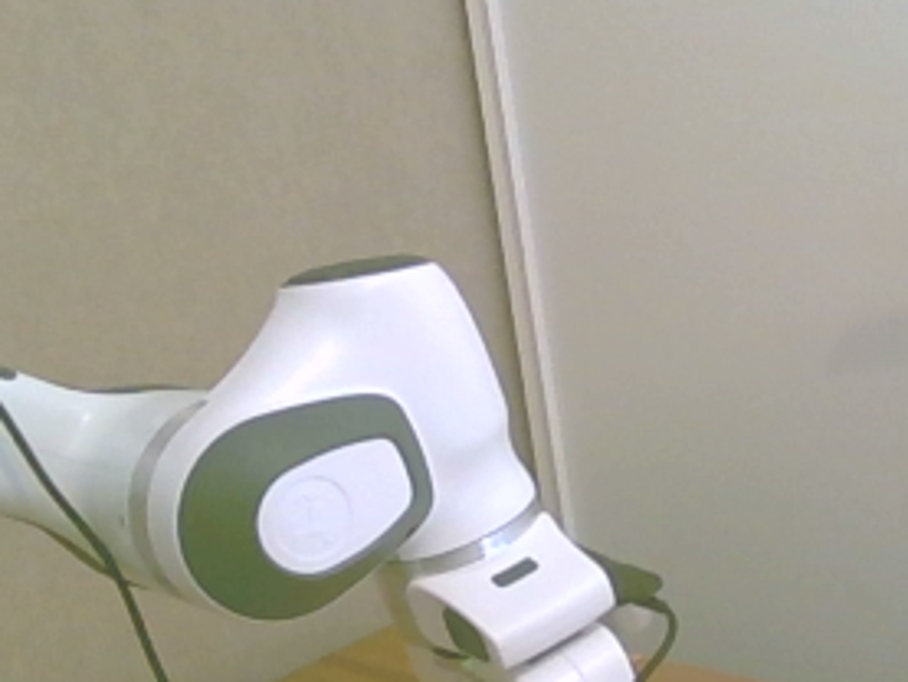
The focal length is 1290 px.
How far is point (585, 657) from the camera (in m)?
0.567
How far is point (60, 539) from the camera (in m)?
0.590
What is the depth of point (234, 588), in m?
0.507
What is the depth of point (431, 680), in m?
0.710
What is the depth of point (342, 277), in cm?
54.7
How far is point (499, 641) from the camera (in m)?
0.550
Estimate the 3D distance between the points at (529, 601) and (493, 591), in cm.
1.9
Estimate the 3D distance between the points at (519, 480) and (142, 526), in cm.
16.8
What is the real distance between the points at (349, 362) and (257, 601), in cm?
10.6
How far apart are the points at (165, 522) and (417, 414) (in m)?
0.114
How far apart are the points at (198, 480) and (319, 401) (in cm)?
5.8
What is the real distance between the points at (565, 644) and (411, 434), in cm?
11.5
